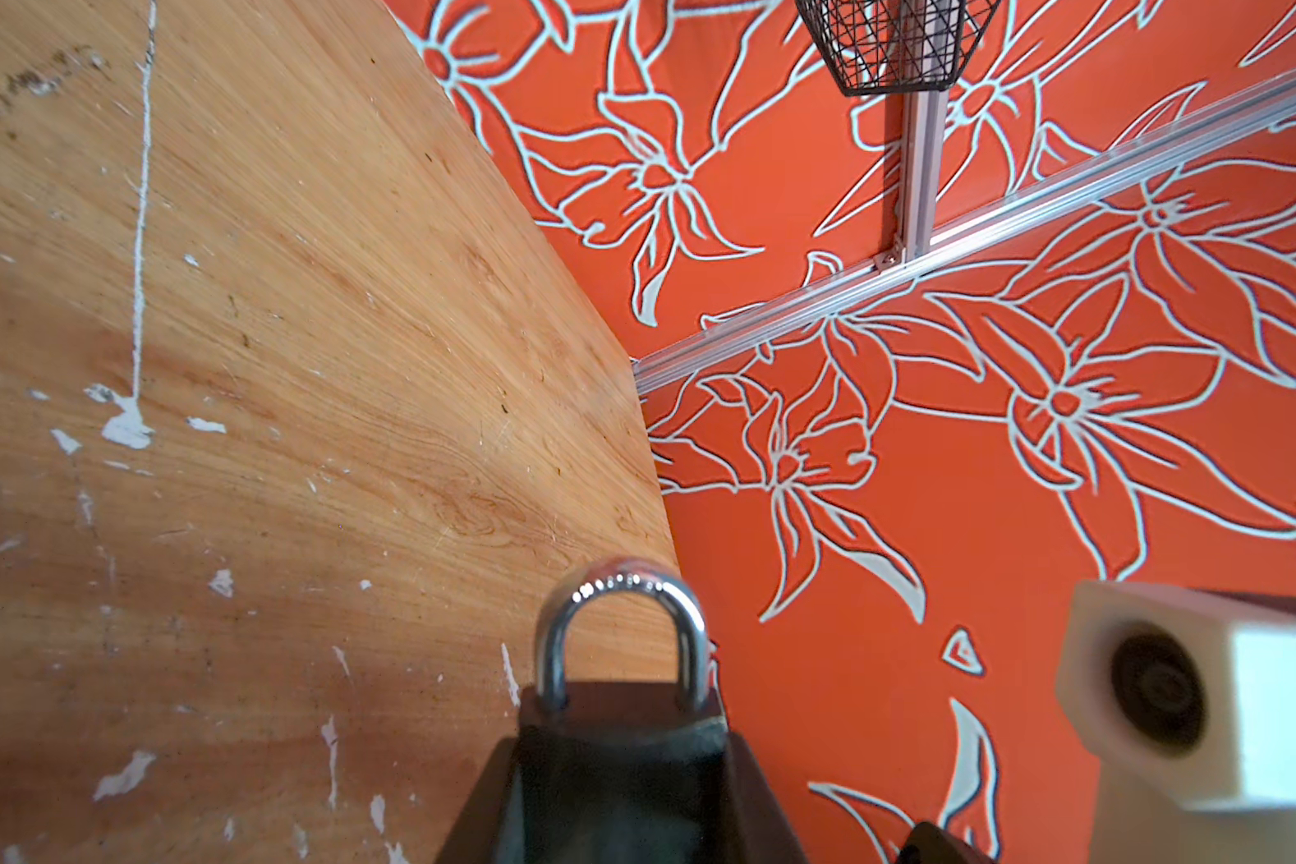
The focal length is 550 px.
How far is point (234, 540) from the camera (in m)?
0.16
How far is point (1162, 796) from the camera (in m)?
0.10
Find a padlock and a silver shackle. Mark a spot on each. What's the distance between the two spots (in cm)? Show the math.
Padlock: at (620, 744), depth ≈ 8.0 cm
Silver shackle: at (609, 576), depth ≈ 8.1 cm
Gap across the image ≈ 2.3 cm
Depth gap = 8.1 − 8.0 = 0.1 cm
Total distance = √(gap across the image² + depth gap²) = √(2.3² + 0.1²) = 2.3 cm
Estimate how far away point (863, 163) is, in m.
0.60
